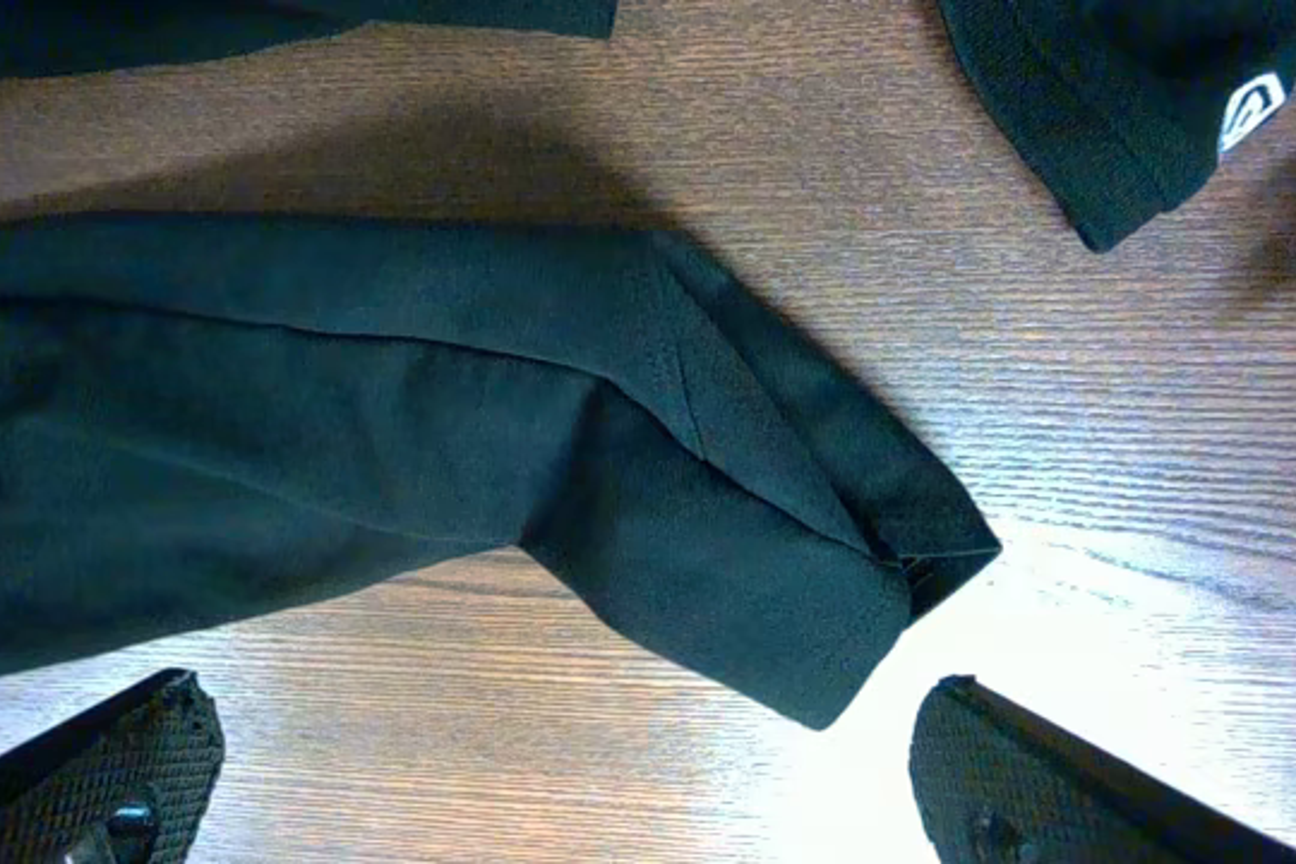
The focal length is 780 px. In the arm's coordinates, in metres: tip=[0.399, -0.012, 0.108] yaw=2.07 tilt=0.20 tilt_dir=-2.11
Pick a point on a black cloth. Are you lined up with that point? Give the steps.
Black cloth: pixel (1117, 82)
Spot straight below the gripper: (607, 468)
Error right in the image ≈ 0.102 m
Error up in the image ≈ 0.087 m
Image right, in the arm's axes = (cos(yaw), sin(yaw)) = (cos(2.07), sin(2.07)) = (-0.479, 0.878)
Image up, in the arm's axes = (-sin(yaw), cos(yaw)) = (-0.878, -0.479)
Move = error right × image right + error up × image up = 0.102 × (-0.479, 0.878) + 0.087 × (-0.878, -0.479) = (-0.125, 0.048) m
Goal = tip + move = (0.399, -0.012) + (-0.125, 0.048) = (0.274, 0.036) m
Length of the move = √((-0.125)² + 0.048²) = 0.134 m
Lined up (within 0.02 m)? 0.134 ≥ 0.02, so no
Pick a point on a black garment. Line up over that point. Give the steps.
Black garment: pixel (169, 421)
Spot straight below the gripper: (607, 468)
Error right in the image ≈ -0.117 m
Error up in the image ≈ 0.007 m
Image right, in the arm's axes = (cos(yaw), sin(yaw)) = (cos(2.07), sin(2.07)) = (-0.479, 0.878)
Image up, in the arm's axes = (-sin(yaw), cos(yaw)) = (-0.878, -0.479)
Move = error right × image right + error up × image up = -0.117 × (-0.479, 0.878) + 0.007 × (-0.878, -0.479) = (0.050, -0.106) m
Goal = tip + move = (0.399, -0.012) + (0.050, -0.106) = (0.449, -0.118) m
Length of the move = √(0.050² + (-0.106)²) = 0.117 m
Already lined up (within 0.02 m)? 0.117 ≥ 0.02, so no
